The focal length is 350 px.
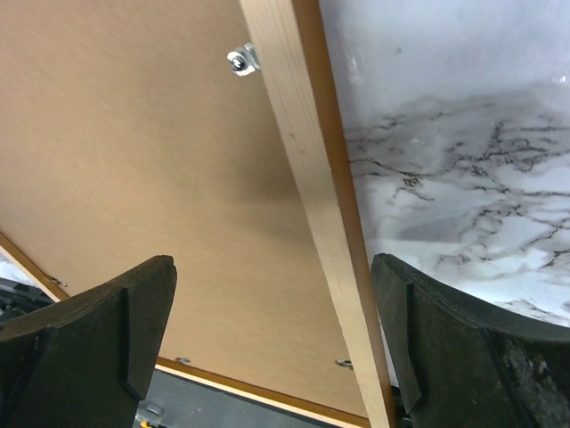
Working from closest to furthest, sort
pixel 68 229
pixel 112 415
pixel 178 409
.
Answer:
pixel 112 415 → pixel 68 229 → pixel 178 409

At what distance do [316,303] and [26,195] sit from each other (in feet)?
0.746

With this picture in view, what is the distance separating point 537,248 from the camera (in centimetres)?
13.5

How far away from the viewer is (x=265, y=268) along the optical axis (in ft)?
0.652

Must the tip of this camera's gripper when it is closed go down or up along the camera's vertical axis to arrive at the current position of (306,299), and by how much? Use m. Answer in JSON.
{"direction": "down", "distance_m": 0.029}

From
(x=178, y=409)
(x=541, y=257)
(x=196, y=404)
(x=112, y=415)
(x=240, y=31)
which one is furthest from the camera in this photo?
(x=178, y=409)

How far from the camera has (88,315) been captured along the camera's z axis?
84 millimetres

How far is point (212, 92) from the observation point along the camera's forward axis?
0.135 metres

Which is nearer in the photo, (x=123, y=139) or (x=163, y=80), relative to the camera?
(x=163, y=80)

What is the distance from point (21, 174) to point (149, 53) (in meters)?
0.171

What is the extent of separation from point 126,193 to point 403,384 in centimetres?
17.3

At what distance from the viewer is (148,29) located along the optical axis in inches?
5.04

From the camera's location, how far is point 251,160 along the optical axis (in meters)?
0.151

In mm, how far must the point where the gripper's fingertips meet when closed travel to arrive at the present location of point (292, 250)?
32

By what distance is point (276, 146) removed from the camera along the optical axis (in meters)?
0.141

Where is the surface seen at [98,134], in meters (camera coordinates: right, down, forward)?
(-0.097, -0.042, 0.179)

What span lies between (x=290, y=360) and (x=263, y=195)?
15.9 centimetres

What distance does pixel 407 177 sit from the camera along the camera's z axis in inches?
5.33

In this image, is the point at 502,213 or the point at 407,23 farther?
the point at 502,213

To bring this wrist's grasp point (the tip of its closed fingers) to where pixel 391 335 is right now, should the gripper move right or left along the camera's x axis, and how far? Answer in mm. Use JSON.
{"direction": "right", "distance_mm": 43}

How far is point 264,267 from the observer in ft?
0.651

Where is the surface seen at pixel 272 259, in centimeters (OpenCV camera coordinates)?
(-0.8, 2.4, 19.1)

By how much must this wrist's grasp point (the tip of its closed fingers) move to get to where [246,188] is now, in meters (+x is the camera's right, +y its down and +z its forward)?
(-0.013, -0.032, 0.014)

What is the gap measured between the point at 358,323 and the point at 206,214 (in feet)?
0.319

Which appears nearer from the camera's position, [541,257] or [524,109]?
[524,109]

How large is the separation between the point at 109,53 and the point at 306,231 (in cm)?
11.3

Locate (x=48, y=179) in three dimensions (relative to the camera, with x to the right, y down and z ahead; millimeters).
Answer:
(-158, -24, 229)
